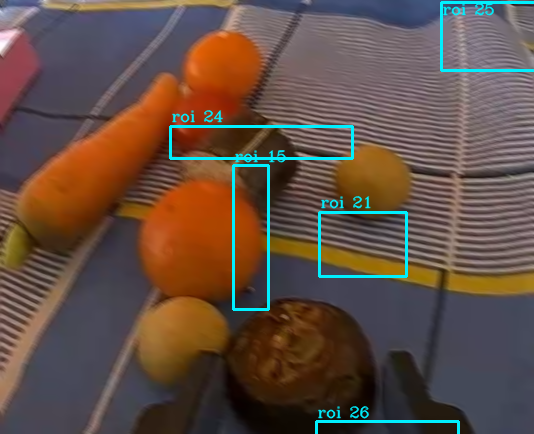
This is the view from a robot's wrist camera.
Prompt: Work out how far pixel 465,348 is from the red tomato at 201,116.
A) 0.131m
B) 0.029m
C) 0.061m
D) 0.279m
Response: A

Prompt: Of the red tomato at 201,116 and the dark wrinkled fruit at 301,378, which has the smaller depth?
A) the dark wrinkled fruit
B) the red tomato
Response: A

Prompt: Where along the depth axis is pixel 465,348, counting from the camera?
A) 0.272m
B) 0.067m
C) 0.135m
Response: C

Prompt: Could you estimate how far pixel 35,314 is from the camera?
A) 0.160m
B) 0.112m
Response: A

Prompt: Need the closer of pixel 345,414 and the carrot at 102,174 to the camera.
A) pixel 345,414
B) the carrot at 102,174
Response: A

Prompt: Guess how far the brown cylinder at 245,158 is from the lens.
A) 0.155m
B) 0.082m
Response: A

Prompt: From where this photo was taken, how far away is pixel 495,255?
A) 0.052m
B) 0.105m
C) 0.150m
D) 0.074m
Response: C

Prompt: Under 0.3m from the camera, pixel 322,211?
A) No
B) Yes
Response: B

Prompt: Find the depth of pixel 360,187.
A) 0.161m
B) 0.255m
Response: A

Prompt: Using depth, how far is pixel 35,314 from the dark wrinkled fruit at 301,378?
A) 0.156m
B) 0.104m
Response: B

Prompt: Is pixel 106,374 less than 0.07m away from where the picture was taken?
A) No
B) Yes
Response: A

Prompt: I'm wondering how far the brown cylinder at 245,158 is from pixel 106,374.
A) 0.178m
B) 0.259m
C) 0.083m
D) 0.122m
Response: C

